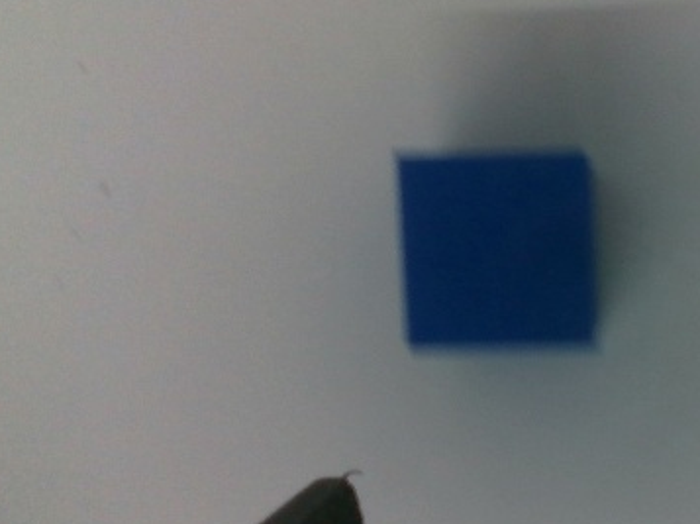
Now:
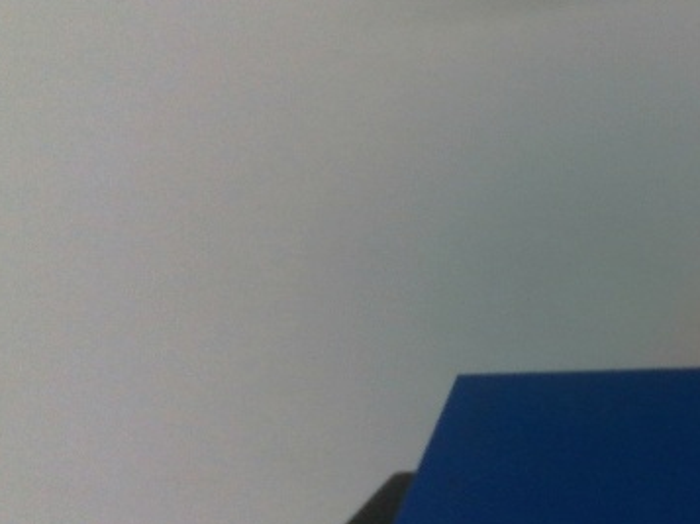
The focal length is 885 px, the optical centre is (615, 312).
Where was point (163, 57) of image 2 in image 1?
out of view
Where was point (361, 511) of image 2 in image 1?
on the gripper
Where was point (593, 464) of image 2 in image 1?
on the gripper
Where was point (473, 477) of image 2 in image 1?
on the gripper
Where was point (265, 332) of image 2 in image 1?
out of view
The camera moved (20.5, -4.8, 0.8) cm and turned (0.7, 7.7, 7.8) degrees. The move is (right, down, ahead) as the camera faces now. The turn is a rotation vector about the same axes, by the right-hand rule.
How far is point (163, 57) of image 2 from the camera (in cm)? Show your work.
Same point in image 1: out of view, so can't triangulate
Depth by eye ≈ 27.0 cm
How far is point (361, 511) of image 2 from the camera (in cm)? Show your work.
Same point in image 1: it moves with the camera, so can't triangulate
Depth by eye ≈ 10.5 cm
